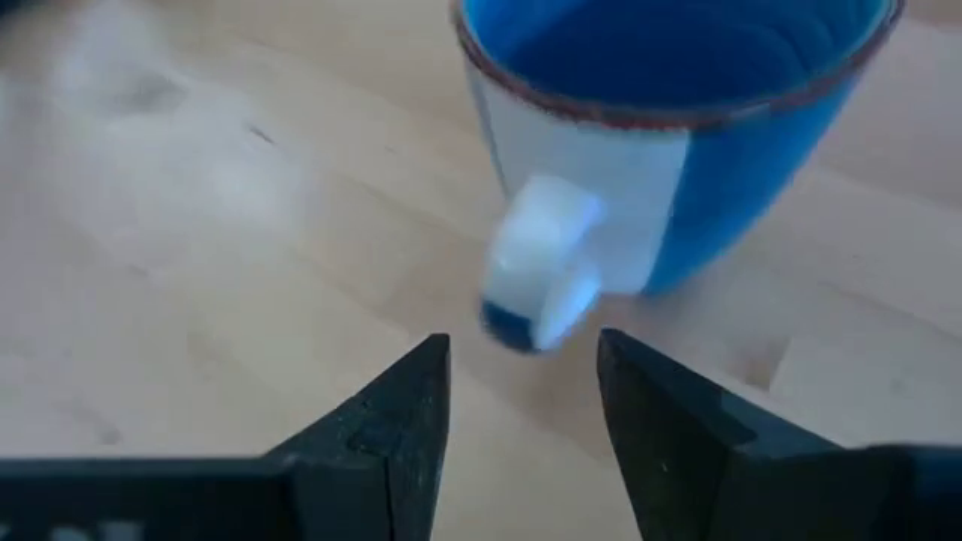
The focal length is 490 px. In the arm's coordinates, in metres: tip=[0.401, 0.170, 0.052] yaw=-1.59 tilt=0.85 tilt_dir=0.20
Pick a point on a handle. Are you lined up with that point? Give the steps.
Handle: pixel (543, 277)
Spot straight below the gripper: (558, 412)
Error right in the picture ≈ 0.006 m (measured in the arm's xy plane; from this camera angle, the point appears left of the landing spot)
Error up in the picture ≈ 0.014 m
Picture right, in the arm's axes = (cos(yaw), sin(yaw)) = (cos(-1.59), sin(-1.59)) = (-0.019, -1.000)
Picture up, in the arm's axes = (-sin(yaw), cos(yaw)) = (1.000, -0.019)
Move = error right × picture right + error up × picture up = 0.006 × (-0.019, -1.000) + 0.014 × (1.000, -0.019) = (0.014, -0.006) m
Goal = tip + move = (0.401, 0.170) + (0.014, -0.006) = (0.415, 0.164) m
Length of the move = √(0.014² + (-0.006)²) = 0.015 m
Lined up (within 0.02 m)? 0.015 < 0.02, so yes
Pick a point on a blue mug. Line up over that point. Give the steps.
Blue mug: pixel (636, 208)
Spot straight below the gripper: (558, 412)
Error right in the picture ≈ 0.026 m
Error up in the picture ≈ 0.030 m
Picture right, in the arm's axes = (cos(yaw), sin(yaw)) = (cos(-1.59), sin(-1.59)) = (-0.019, -1.000)
Picture up, in the arm's axes = (-sin(yaw), cos(yaw)) = (1.000, -0.019)
Move = error right × picture right + error up × picture up = 0.026 × (-0.019, -1.000) + 0.030 × (1.000, -0.019) = (0.030, -0.027) m
Goal = tip + move = (0.401, 0.170) + (0.030, -0.027) = (0.431, 0.143) m
Length of the move = √(0.030² + (-0.027)²) = 0.040 m
Already lined up (within 0.02 m)? 0.040 ≥ 0.02, so no
